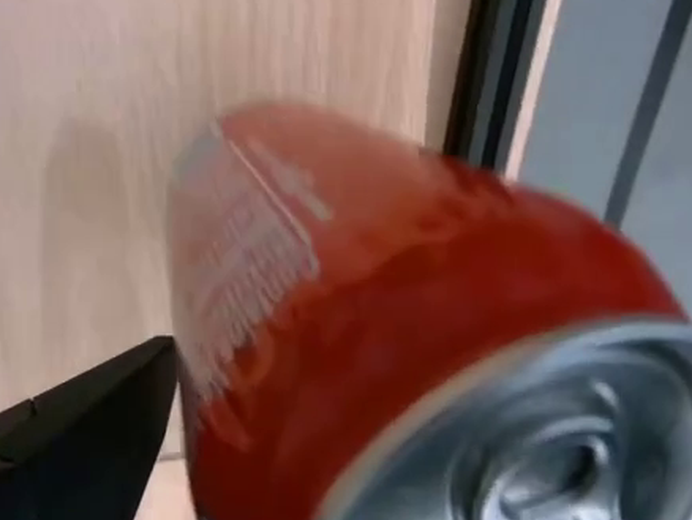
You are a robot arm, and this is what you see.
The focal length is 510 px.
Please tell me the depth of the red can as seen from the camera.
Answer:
Looks like 7 cm.
